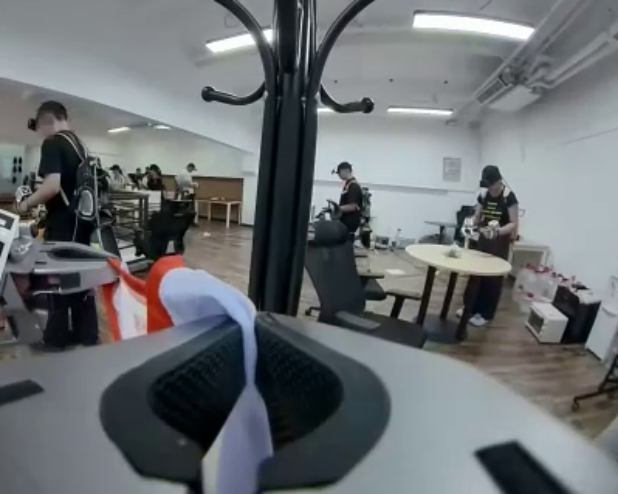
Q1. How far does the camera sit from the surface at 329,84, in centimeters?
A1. 406.0 centimeters

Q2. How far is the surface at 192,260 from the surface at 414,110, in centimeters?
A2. 462.2 centimeters

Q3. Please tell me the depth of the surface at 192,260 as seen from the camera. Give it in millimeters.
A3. 3317 millimeters

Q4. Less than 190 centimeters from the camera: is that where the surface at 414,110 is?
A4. No

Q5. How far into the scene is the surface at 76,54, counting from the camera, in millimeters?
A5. 1211 millimeters

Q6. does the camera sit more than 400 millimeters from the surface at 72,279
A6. No

